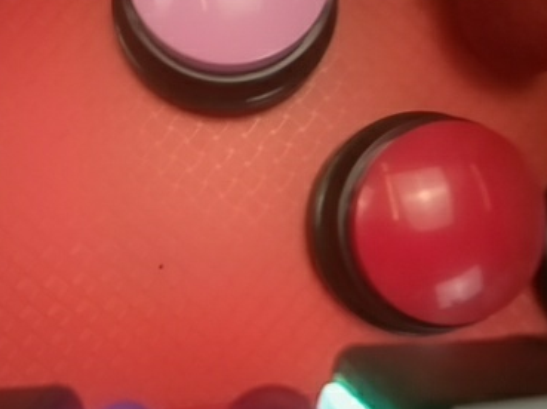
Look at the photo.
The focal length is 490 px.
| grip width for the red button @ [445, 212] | 7.2 cm |
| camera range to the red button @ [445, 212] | 16.5 cm |
